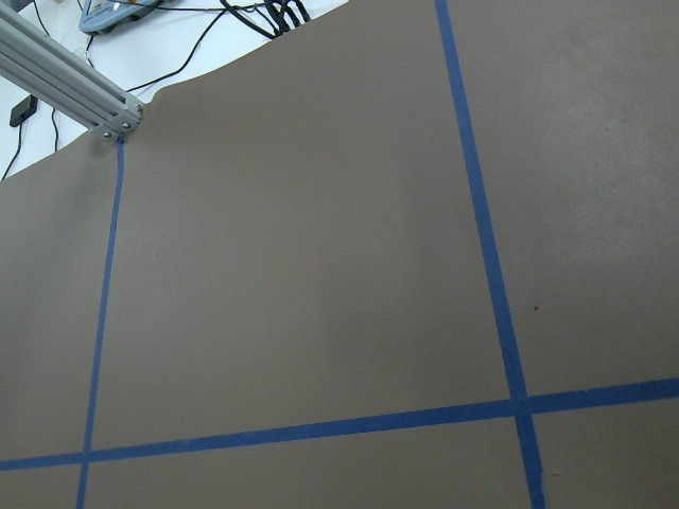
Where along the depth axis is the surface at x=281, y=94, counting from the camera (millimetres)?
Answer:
489
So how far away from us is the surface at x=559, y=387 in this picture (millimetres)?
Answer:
289
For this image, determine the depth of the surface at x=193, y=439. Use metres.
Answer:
0.403
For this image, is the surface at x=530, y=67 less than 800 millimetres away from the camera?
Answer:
yes
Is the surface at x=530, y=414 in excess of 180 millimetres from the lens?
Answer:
yes
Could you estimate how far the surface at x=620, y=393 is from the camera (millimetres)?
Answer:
273
